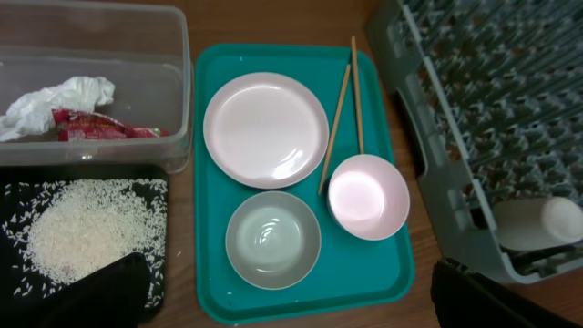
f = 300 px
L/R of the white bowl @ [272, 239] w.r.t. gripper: left
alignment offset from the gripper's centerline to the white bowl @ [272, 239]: left: 0.027 meters; down: 0.202 meters
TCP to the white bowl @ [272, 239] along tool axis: 0.254 meters
